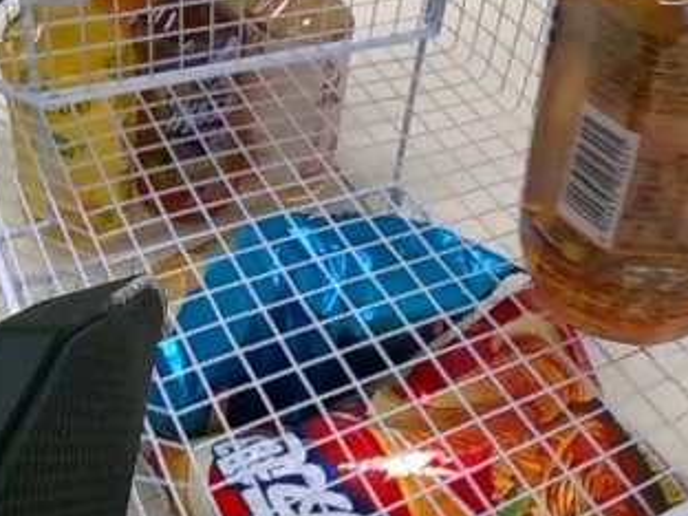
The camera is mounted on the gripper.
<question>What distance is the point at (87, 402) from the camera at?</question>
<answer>I'd say 7.8 cm.</answer>
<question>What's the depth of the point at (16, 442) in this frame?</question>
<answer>It's about 6.5 cm away.</answer>
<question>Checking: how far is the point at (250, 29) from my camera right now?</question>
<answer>I'd say 40.9 cm.</answer>
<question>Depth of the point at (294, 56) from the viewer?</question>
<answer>It's about 38.4 cm away.</answer>
